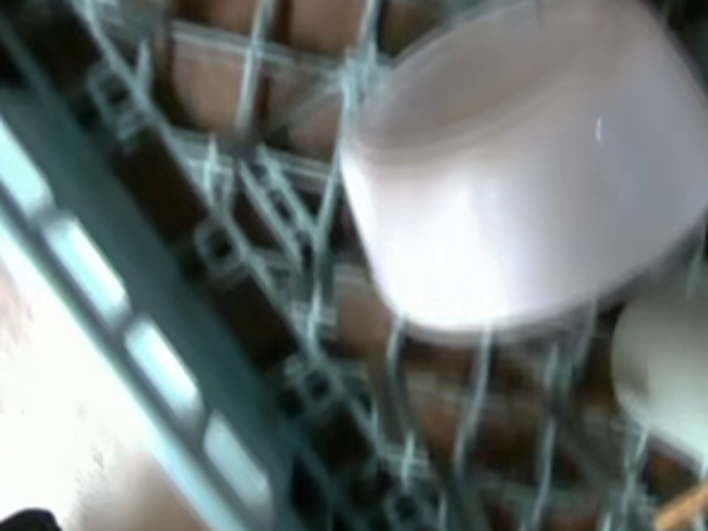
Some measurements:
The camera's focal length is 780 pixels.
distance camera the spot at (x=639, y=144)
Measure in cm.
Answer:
18.6 cm
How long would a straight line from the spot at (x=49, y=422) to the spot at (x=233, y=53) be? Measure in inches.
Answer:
6.6 in
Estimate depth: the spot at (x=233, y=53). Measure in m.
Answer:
0.295 m
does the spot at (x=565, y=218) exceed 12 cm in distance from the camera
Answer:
Yes
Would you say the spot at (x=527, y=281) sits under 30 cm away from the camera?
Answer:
Yes
